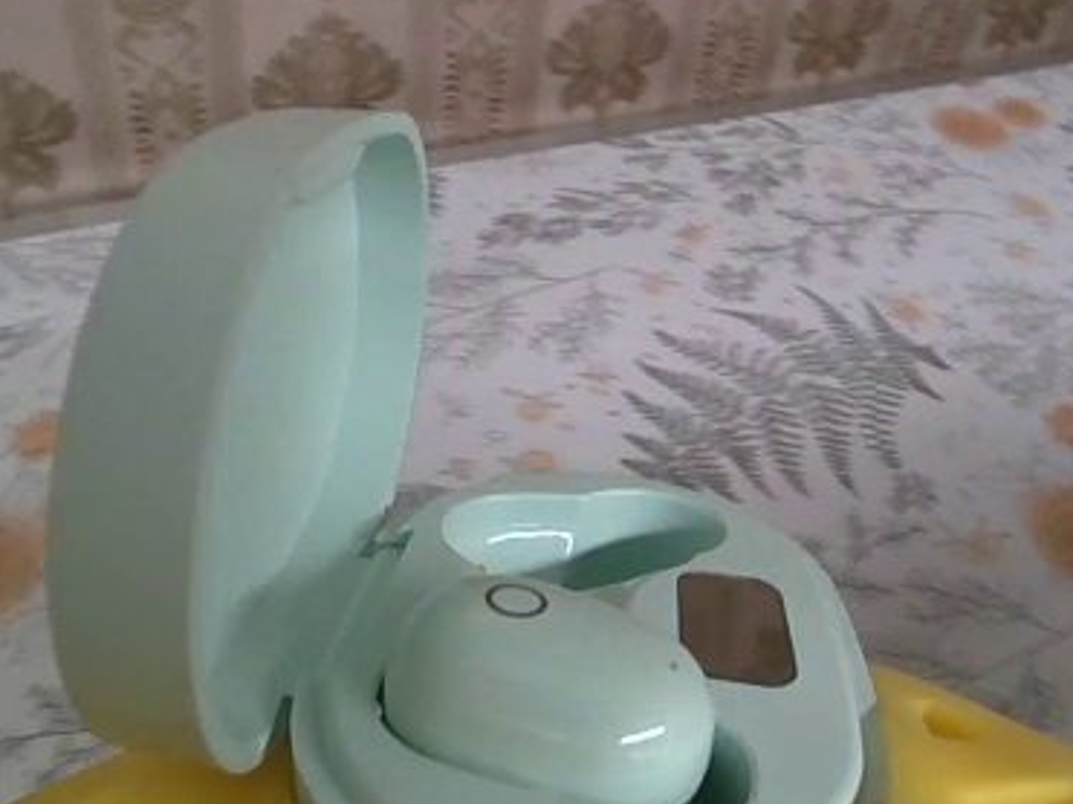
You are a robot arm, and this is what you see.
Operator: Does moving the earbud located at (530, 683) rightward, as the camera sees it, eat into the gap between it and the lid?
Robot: no
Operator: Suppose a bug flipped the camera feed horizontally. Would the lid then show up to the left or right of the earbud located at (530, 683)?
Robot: right
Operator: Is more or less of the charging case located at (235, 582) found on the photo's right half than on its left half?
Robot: less
